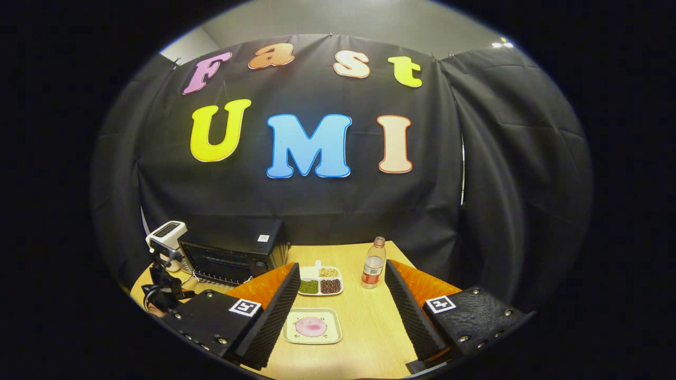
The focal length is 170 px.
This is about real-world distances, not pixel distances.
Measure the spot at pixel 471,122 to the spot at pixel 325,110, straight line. 75.4 centimeters
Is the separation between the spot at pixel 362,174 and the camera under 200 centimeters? Yes
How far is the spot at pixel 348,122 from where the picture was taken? 63.3 centimeters
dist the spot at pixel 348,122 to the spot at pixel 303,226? 53.0 centimeters
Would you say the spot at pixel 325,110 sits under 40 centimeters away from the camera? No
